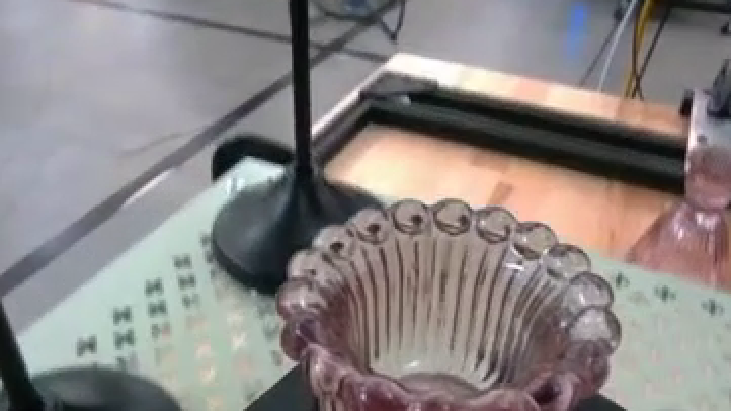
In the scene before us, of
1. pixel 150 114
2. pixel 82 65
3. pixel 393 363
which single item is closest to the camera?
pixel 393 363

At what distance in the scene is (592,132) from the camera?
0.61m

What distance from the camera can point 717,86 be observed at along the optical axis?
66.0 centimetres

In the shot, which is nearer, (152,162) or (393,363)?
(393,363)

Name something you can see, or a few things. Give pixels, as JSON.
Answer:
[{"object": "pink glass holder", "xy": [442, 353]}]

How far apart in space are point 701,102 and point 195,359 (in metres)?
0.60

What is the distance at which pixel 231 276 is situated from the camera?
0.750 feet

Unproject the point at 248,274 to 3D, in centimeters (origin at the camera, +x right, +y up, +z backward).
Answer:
(-4.0, -2.4, -22.2)

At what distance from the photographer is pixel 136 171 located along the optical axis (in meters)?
2.19

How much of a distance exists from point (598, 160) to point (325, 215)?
402 millimetres

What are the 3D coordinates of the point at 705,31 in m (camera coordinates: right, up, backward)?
(1.777, 0.904, -3.517)

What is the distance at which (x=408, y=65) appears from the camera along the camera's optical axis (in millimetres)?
747

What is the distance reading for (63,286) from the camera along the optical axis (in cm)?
169.2

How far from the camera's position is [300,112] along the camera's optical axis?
0.724 ft

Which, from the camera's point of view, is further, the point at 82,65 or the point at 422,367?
the point at 82,65

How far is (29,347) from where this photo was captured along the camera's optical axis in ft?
0.65

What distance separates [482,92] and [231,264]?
51.2 centimetres

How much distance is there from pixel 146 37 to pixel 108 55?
265 mm
